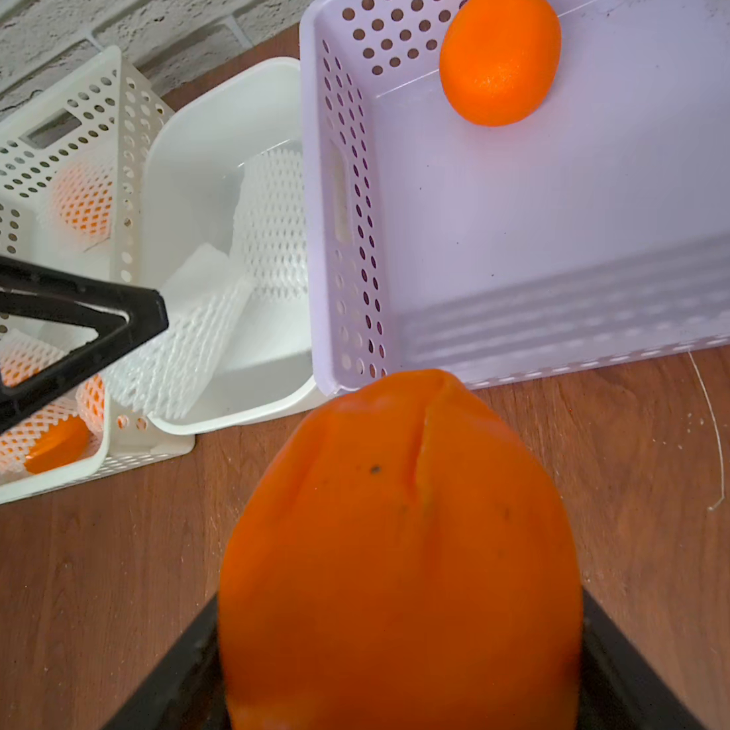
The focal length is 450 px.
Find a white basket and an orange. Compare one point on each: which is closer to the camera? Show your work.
White basket: pixel (2, 171), depth ≈ 46.7 cm
Orange: pixel (501, 46), depth ≈ 26.5 cm
Depths: 26.5 < 46.7
Answer: orange
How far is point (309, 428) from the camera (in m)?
0.083
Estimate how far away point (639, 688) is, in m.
0.064
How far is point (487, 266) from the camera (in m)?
0.294
